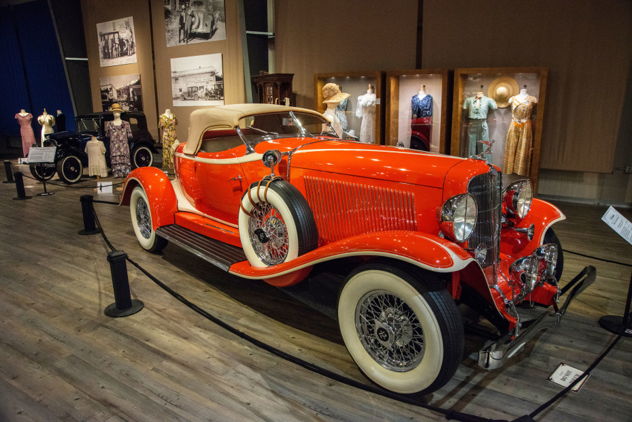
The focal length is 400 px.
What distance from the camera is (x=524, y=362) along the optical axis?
2.44 metres

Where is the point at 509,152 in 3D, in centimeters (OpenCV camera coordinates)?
(300, -91, 623)

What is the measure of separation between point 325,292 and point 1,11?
56.6 feet

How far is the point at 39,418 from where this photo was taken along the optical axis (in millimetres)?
1989

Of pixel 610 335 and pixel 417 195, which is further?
pixel 610 335

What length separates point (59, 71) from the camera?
1317 cm

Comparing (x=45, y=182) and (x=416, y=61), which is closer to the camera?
(x=416, y=61)

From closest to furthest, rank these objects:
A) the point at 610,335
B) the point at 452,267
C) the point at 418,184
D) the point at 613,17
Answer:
the point at 452,267
the point at 418,184
the point at 610,335
the point at 613,17

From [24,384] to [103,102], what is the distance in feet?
38.6

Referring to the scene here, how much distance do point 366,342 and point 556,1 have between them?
6089mm

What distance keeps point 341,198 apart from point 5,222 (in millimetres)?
5286

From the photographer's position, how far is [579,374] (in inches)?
91.1

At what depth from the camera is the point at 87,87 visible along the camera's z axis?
502 inches

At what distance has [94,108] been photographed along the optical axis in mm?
12641

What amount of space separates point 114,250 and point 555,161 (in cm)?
630

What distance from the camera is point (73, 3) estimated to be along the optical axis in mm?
11977

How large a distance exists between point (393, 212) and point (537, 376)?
4.08 ft

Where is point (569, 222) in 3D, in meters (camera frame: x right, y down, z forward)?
(3.35, 0.16, 5.30)

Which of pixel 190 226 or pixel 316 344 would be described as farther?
pixel 190 226

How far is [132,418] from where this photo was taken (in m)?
1.99

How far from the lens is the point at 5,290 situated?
11.2 feet

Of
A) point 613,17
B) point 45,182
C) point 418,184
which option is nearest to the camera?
point 418,184

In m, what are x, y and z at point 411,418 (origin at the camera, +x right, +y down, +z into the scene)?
(0.47, 1.03, 1.99)
